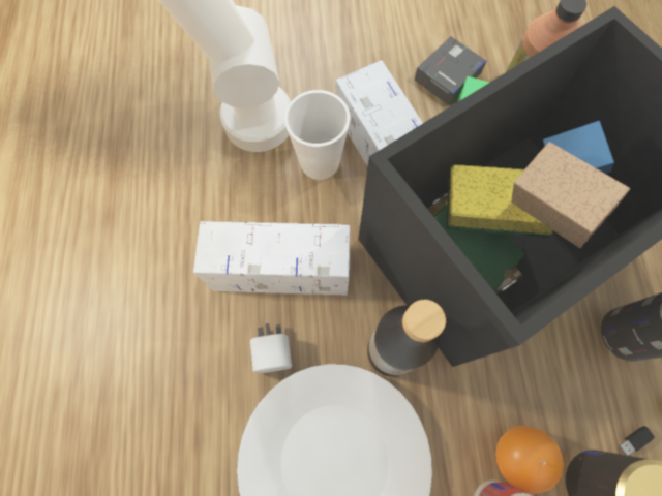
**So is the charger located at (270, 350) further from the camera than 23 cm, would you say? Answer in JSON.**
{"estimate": true}

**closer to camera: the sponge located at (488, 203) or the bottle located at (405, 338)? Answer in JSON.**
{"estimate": "bottle"}

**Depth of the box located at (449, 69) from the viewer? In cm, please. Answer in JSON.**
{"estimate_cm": 67}

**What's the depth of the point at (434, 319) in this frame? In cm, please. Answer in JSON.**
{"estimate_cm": 36}

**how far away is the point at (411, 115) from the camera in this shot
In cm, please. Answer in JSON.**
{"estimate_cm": 60}

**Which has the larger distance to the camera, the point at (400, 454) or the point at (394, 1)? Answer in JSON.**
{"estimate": "point at (394, 1)"}

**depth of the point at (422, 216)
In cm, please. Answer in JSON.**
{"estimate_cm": 39}

